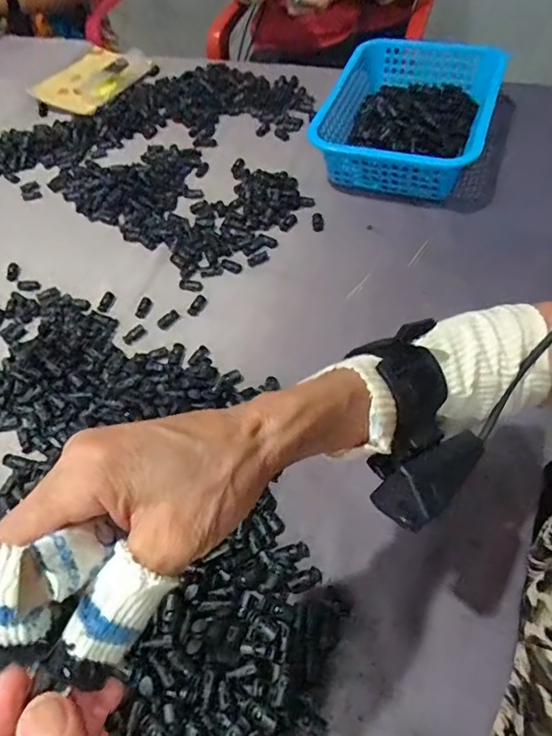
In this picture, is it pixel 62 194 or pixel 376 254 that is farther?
pixel 62 194

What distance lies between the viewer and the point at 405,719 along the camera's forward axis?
0.374 m

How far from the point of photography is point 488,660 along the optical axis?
1.273 feet

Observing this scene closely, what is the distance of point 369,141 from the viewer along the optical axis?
0.742 metres

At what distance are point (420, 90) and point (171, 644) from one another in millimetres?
775

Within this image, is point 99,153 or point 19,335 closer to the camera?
point 19,335

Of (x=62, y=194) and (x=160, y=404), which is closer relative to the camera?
(x=160, y=404)

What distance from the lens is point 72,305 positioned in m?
0.637

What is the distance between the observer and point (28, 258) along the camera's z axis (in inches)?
27.61

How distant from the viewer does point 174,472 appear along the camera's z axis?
0.185m

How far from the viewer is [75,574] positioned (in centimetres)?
17.0

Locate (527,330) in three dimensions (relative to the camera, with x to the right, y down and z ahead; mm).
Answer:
(152, -23, 309)

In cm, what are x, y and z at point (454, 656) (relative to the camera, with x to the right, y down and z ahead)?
(13.8, 22.3, 39.4)

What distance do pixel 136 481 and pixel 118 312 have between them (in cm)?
47.6

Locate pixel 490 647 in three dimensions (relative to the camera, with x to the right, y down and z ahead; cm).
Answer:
(16.5, 21.4, 39.1)

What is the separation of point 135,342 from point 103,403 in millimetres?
98

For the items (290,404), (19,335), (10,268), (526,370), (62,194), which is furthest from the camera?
(62,194)

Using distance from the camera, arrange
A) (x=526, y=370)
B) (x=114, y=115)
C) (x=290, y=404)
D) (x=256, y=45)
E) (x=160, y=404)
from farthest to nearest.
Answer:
(x=256, y=45) → (x=114, y=115) → (x=160, y=404) → (x=526, y=370) → (x=290, y=404)

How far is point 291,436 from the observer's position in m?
0.219

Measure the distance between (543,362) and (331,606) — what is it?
0.840ft

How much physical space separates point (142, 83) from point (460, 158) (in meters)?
0.610

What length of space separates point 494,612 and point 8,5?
1.363 metres

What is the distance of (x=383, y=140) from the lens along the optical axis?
738mm
